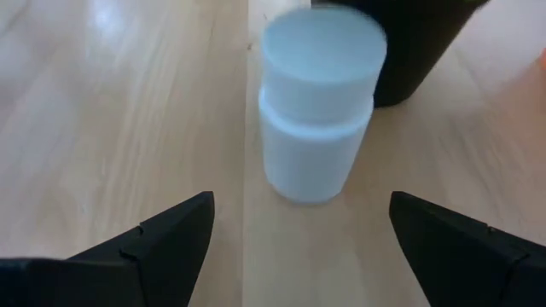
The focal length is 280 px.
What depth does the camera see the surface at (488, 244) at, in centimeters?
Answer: 6.4 centimeters
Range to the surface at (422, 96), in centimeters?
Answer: 16.5 centimeters
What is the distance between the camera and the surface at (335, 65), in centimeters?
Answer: 7.4 centimeters
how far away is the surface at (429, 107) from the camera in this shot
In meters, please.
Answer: 0.160 meters
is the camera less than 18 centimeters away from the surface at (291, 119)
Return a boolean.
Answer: true
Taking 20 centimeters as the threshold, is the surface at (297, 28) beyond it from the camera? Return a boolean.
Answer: false
